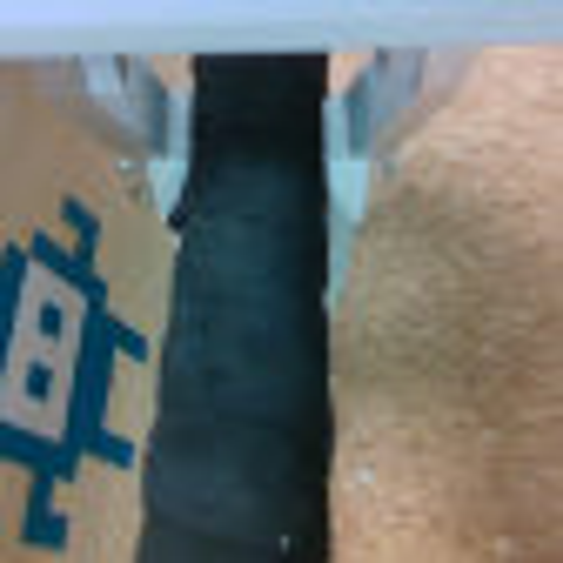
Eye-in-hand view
[request] Give me the depth of the spot at 539,237.
[reply] 10.4 inches
[request] Give me the depth of the spot at 398,365.
[reply] 10.3 inches
[request] Give me the depth of the spot at 459,546.
[reply] 9.2 inches
[request] Give me the depth of the spot at 506,479.
[reply] 9.3 inches
